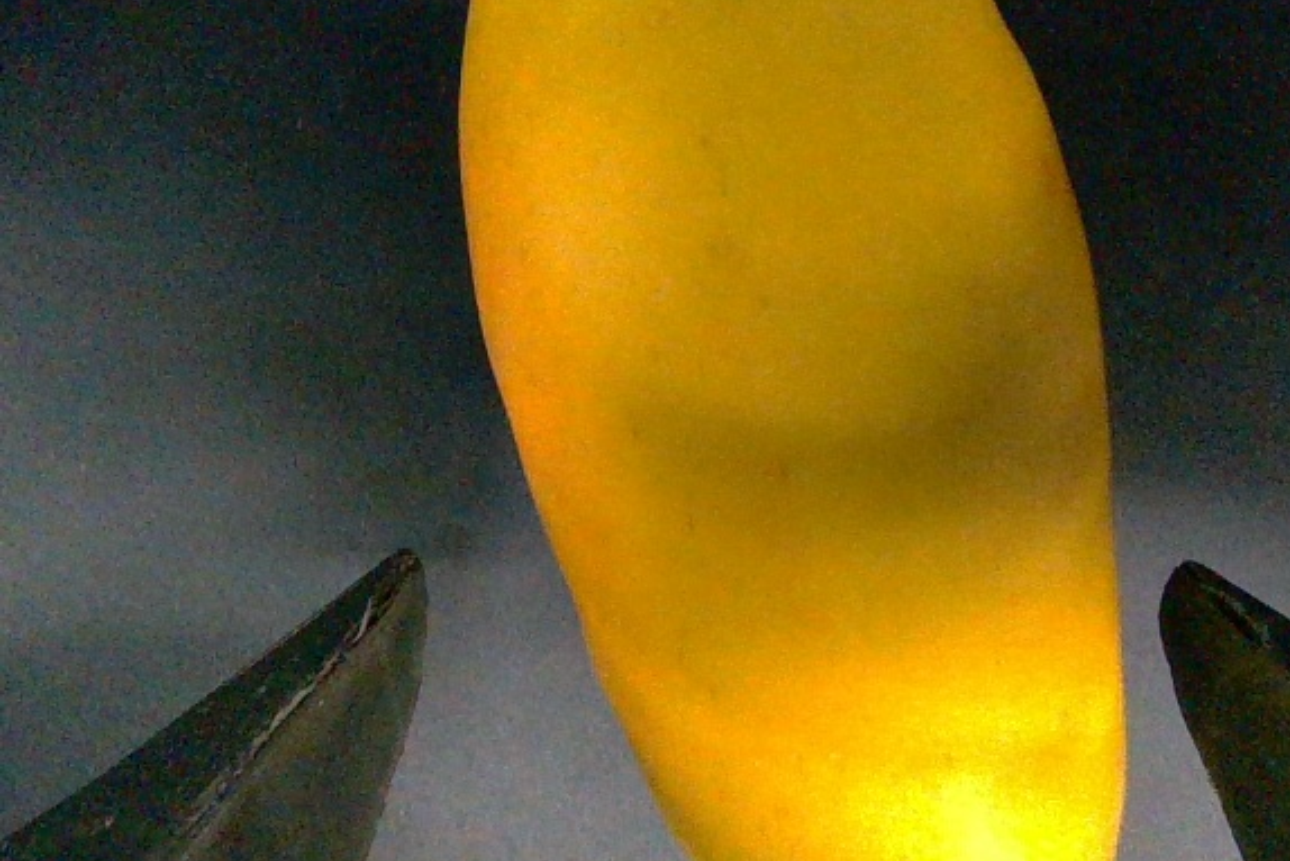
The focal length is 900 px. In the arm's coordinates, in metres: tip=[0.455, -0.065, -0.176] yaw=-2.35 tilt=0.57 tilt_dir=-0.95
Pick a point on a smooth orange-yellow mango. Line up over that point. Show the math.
Smooth orange-yellow mango: pixel (787, 401)
Where the gripper would land: (790, 589)
Error right in the picture ≈ -0.008 m
Error up in the picture ≈ 0.021 m
Picture right, in the arm's axes = (cos(yaw), sin(yaw)) = (cos(-2.35), sin(-2.35)) = (-0.703, -0.711)
Picture up, in the arm's axes = (-sin(yaw), cos(yaw)) = (0.711, -0.703)
Move = error right * picture right + error up * picture up = -0.008 * (-0.703, -0.711) + 0.021 * (0.711, -0.703) = (0.021, -0.009) m
Goal = tip + move = (0.455, -0.065) + (0.021, -0.009) = (0.476, -0.074) m
Distance to move = sqrt(0.021^2 + (-0.009)^2) = 0.023 m
Lined up before the move (within 0.02 m)? 0.023 >= 0.02, so no
